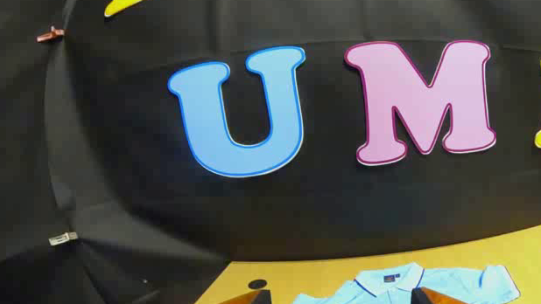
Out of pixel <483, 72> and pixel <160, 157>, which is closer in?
Pixel <483, 72>
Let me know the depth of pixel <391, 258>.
25.7 inches
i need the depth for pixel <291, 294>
23.5 inches
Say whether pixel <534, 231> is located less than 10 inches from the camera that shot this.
No
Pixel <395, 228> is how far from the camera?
25.2 inches
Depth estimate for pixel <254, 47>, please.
24.0 inches
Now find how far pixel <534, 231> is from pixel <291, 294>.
28.4 inches
